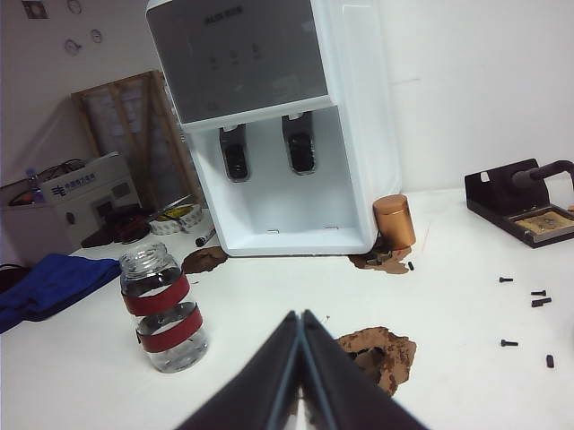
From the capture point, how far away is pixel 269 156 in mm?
601

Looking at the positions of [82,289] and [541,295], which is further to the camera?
[82,289]

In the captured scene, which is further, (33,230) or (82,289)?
(33,230)

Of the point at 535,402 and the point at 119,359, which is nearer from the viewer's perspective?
the point at 535,402

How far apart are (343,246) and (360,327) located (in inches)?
6.52

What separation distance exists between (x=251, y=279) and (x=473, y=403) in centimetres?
33.4

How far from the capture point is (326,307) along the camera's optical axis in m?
0.472

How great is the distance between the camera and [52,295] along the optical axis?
2.037ft

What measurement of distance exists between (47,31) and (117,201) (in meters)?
1.056

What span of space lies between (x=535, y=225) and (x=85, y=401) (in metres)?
0.558

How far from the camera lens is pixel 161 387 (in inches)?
16.20

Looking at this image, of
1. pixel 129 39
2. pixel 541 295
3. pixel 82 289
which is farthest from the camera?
pixel 129 39

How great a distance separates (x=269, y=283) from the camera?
554 mm

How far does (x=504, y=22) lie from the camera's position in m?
0.610

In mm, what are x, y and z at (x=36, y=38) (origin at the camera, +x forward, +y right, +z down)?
(2217, -1390, -958)

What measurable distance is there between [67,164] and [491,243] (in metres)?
2.402

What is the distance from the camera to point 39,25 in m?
2.239

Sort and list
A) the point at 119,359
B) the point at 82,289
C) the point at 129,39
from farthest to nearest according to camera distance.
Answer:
1. the point at 129,39
2. the point at 82,289
3. the point at 119,359

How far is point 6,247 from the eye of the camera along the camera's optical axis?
214.8 cm

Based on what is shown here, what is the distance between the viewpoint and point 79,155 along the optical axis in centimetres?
242.5

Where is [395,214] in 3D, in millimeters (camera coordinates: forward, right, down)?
(550, 140, 1)

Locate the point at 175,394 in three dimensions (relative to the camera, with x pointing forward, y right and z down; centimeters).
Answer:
(39.7, -11.3, 17.5)

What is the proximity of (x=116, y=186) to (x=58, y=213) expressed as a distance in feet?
1.172
